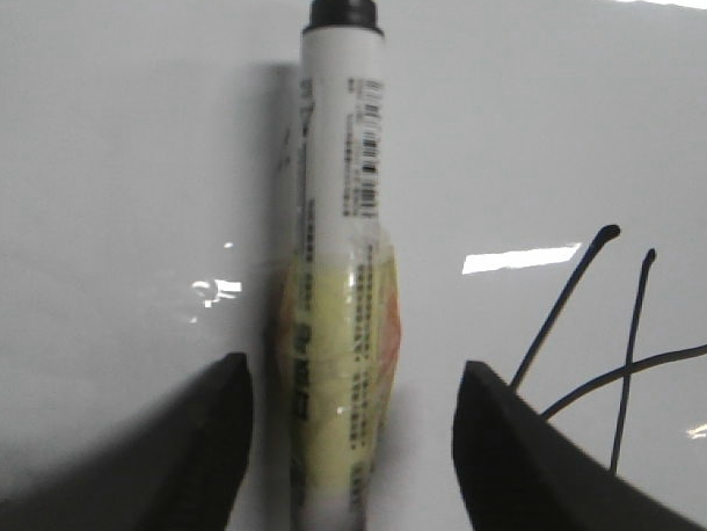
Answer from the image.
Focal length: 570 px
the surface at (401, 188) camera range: 14.2 centimetres
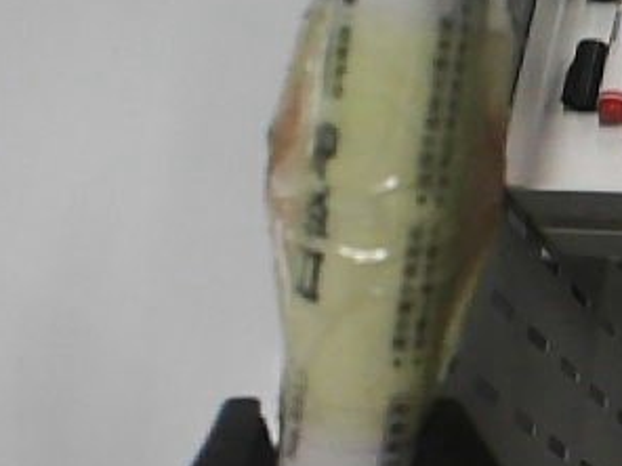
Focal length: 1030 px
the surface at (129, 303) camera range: 27.7 centimetres
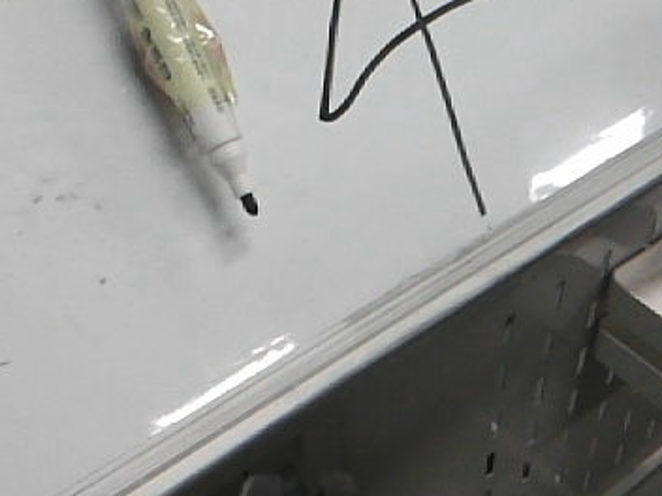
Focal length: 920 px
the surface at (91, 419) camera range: 29.6 centimetres
